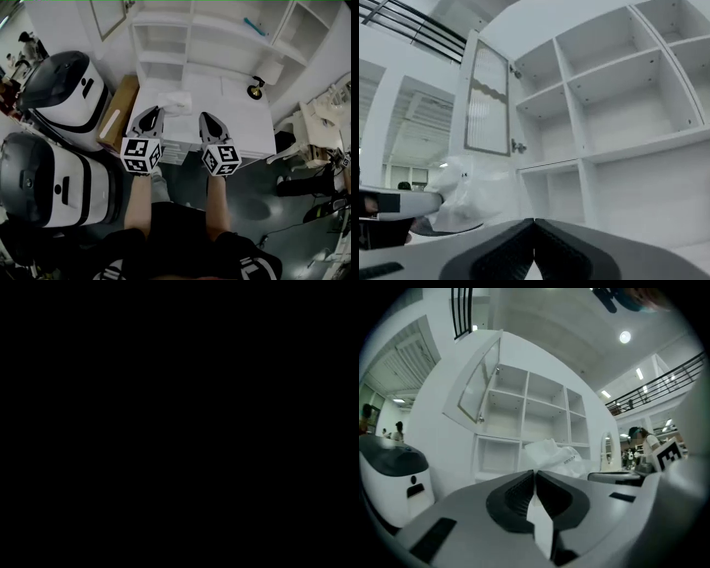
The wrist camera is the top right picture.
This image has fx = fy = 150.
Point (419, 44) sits 181.2 cm from the camera.
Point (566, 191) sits 73.7 cm from the camera.
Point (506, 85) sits 73.6 cm from the camera.
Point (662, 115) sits 55.4 cm from the camera.
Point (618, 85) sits 62.4 cm from the camera.
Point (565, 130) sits 82.0 cm from the camera.
